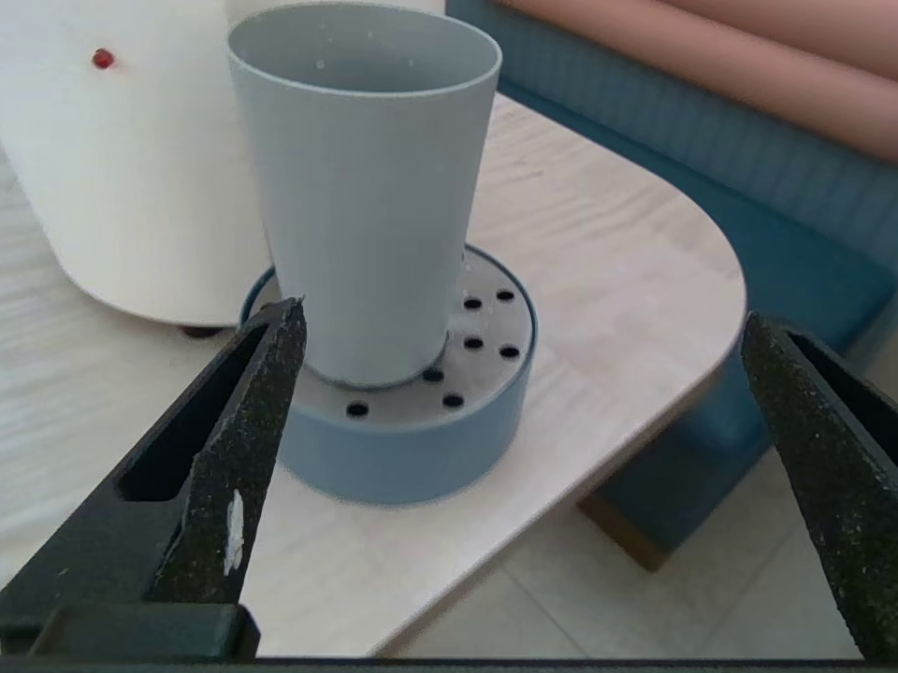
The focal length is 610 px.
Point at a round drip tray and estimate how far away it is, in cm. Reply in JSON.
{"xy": [404, 459], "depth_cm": 21.7}
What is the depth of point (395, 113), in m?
0.150
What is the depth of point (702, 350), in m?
0.319
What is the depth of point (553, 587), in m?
0.945
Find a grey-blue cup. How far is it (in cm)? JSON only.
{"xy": [365, 186], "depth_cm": 16.3}
